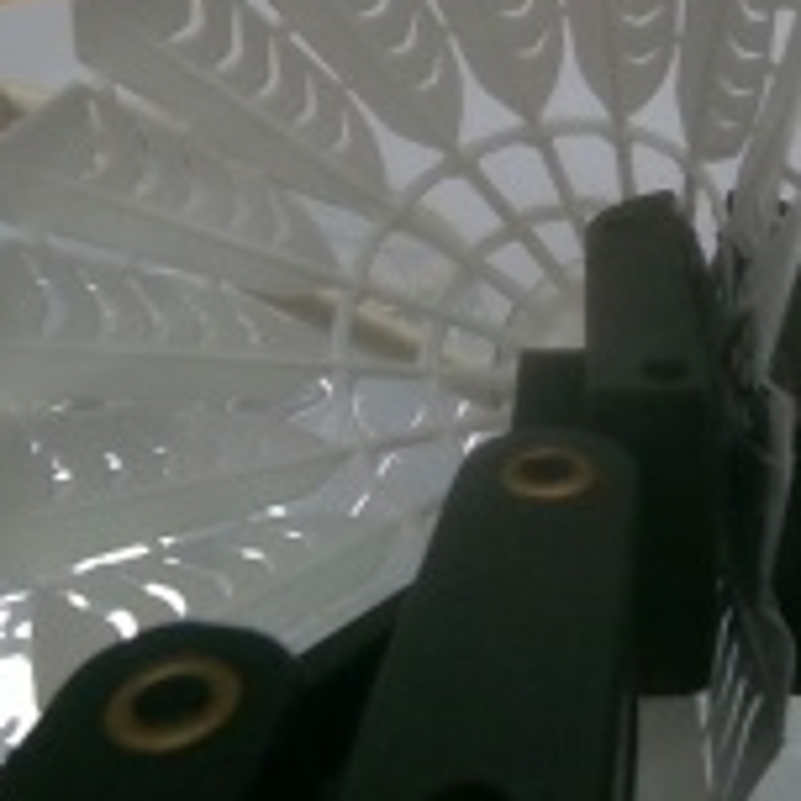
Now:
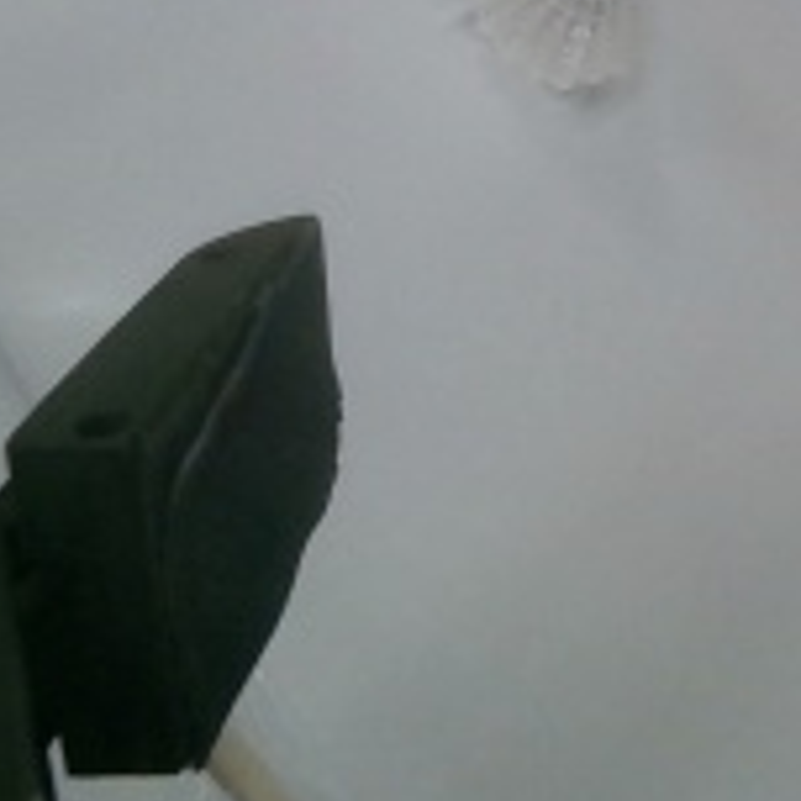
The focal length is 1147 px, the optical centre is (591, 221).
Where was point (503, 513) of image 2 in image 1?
out of view
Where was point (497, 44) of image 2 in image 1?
out of view
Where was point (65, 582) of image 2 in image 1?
on the gripper
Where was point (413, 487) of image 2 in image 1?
out of view
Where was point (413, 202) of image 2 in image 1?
out of view
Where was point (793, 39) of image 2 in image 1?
out of view
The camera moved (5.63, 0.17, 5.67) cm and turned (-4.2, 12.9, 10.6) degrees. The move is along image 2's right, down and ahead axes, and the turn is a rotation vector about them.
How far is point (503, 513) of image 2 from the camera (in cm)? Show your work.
Same point in image 1: out of view, so can't triangulate
Depth ≈ 34.0 cm
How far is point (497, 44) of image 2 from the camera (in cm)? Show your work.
Same point in image 1: out of view, so can't triangulate
Depth ≈ 41.1 cm
